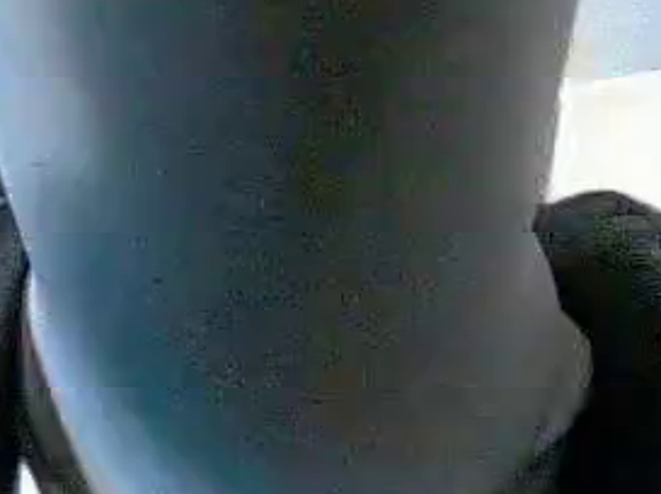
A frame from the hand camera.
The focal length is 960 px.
Let me know the depth of the spot at pixel (567,332). Report lengths in m. Answer: 0.086 m.
Depth of the spot at pixel (243,248) from the viewer, in m? Answer: 0.061 m.
Range to the spot at pixel (313,429), in m? Answer: 0.071 m.
what depth is the spot at pixel (211,335) at
Report lengths in m. Answer: 0.065 m.
Less than 0.18 m between the lens and the spot at pixel (521,383)? Return a boolean. Answer: True
If you stretched a string from the spot at pixel (567,332) straight to the spot at pixel (480,359), how long would it be, in m? Answer: 0.015 m.
camera to the spot at pixel (480,359) distance pls
Report lengths in m. Answer: 0.075 m.
